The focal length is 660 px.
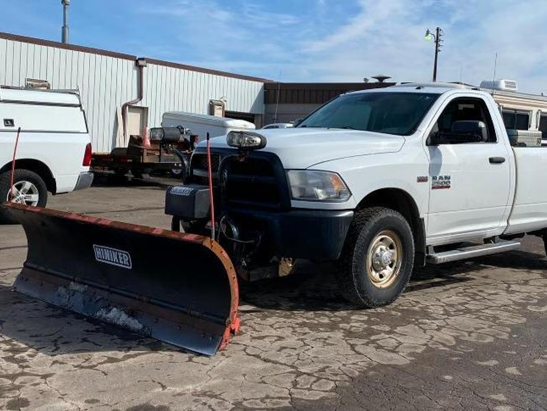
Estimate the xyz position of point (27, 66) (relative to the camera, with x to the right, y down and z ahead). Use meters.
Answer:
(-6.69, -3.78, 18.27)

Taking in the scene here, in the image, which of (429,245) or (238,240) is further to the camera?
(429,245)

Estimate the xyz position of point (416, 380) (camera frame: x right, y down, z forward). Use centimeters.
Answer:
(94, 114, 431)

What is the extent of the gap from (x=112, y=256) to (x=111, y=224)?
393 mm

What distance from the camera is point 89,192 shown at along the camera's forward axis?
16778 mm

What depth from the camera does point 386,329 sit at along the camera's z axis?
17.6 ft

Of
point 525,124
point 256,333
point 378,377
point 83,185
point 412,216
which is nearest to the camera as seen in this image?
point 378,377

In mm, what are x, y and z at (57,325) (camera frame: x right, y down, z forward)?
(-1692, 938, 5272)

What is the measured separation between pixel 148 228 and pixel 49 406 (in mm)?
1495

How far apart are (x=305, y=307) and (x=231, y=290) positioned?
162 cm

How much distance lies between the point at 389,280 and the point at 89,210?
27.1 ft

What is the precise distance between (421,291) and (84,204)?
908 centimetres

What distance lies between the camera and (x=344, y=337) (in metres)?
5.14

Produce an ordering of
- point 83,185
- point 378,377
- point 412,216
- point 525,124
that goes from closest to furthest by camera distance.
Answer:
1. point 378,377
2. point 412,216
3. point 83,185
4. point 525,124

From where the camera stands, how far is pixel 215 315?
4693mm

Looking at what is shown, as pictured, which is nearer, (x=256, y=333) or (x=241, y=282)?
(x=256, y=333)

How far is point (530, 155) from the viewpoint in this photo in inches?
290

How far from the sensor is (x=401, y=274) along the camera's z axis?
19.7 ft

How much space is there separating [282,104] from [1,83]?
11642mm

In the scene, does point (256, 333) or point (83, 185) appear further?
point (83, 185)

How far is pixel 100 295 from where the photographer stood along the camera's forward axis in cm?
546

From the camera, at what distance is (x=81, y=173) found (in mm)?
11321

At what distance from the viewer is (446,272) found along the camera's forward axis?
7.90m
